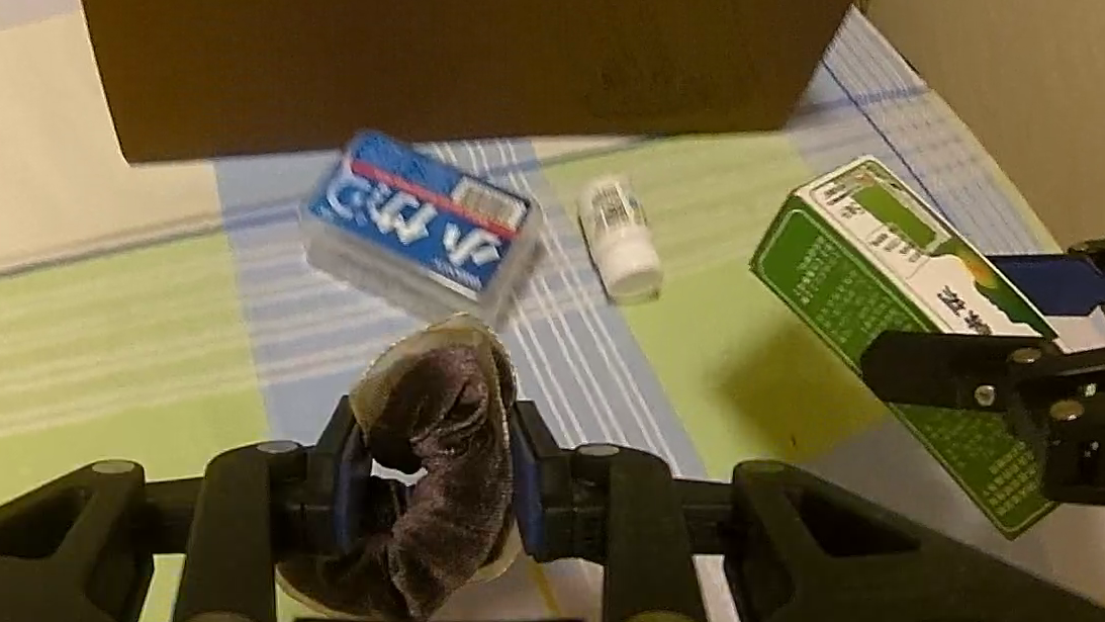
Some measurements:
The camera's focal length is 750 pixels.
Splitting the image down the middle, would the right piece hold less or more of the printed product box near (852, 253) than the left piece?
Answer: more
Would the left arm have the shorter reach to the printed product box near (852, 253), if arms stood at the photo's left and right edges?
Answer: no
